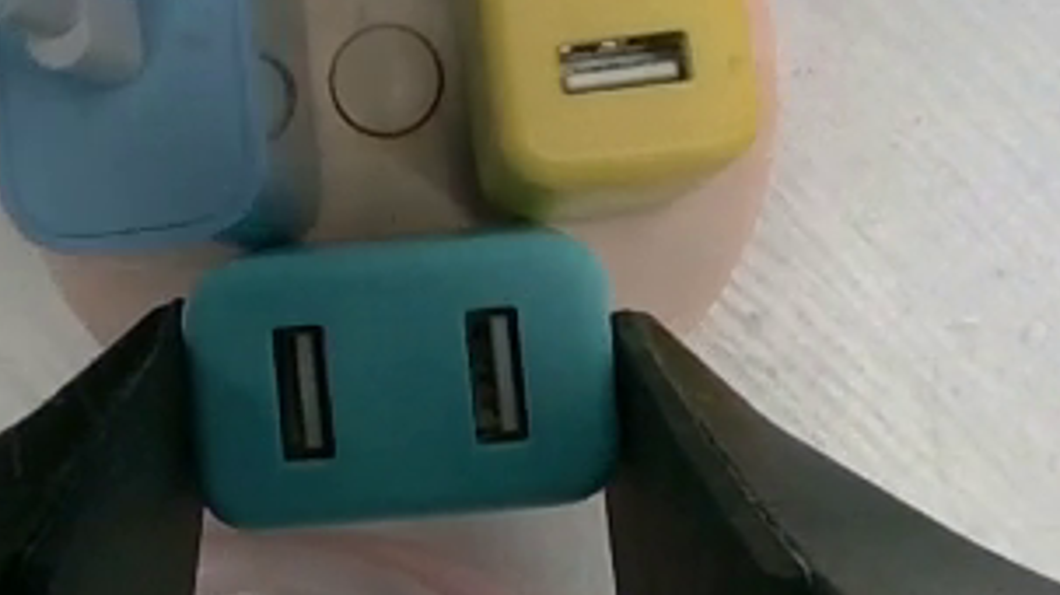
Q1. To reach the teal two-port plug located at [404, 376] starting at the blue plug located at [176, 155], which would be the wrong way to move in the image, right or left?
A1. left

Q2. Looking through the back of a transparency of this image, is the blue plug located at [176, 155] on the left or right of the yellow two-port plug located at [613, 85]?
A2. right

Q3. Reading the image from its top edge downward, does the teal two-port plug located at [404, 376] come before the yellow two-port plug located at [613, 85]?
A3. no

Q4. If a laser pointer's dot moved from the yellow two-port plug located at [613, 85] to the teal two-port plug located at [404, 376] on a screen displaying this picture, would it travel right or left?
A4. left

